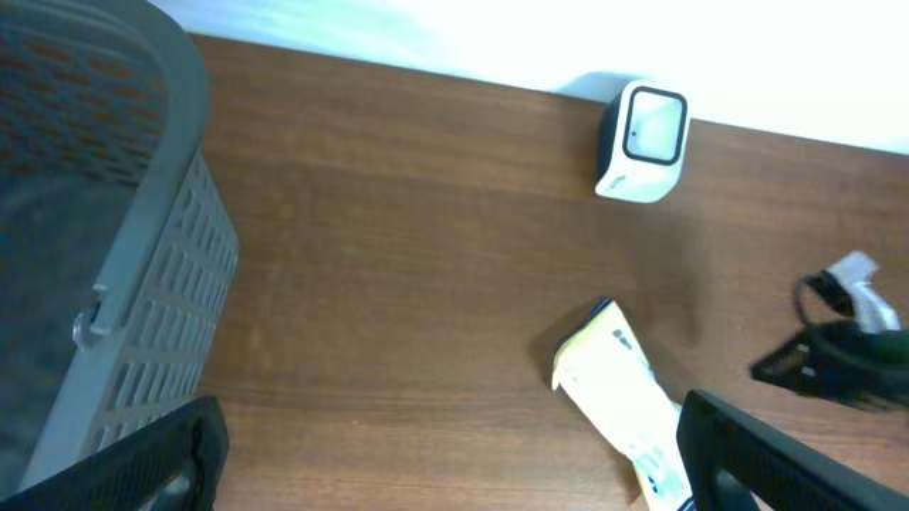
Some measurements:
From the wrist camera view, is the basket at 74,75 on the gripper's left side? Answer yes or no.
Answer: Yes.
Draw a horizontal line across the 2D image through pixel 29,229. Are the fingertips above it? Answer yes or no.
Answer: No.
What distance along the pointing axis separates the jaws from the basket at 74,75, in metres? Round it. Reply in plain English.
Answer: The basket at 74,75 lies ahead of the gripper tips, along the gripper axis, by 0.26 m.
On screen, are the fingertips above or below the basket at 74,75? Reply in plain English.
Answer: The fingertips appear below the basket at 74,75 in the picture.
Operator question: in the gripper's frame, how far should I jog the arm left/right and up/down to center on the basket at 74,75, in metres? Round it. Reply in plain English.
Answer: Aligning the claw with the basket at 74,75 in the gripper's frame takes 0.26 m to the left and 0.05 m up.
